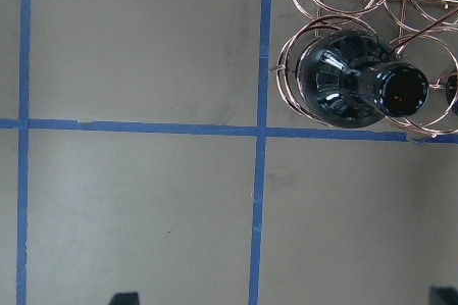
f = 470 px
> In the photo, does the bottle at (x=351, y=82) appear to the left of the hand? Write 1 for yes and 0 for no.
0
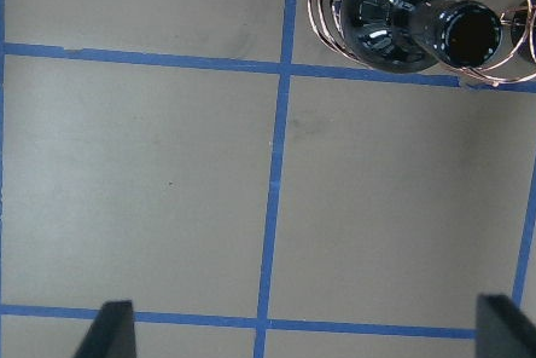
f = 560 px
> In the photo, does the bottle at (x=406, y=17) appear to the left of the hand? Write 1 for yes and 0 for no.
0
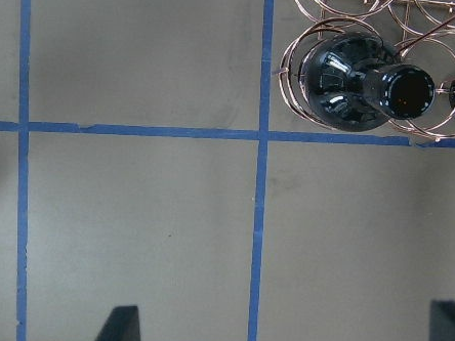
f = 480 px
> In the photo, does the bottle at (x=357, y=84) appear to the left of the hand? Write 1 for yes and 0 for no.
0
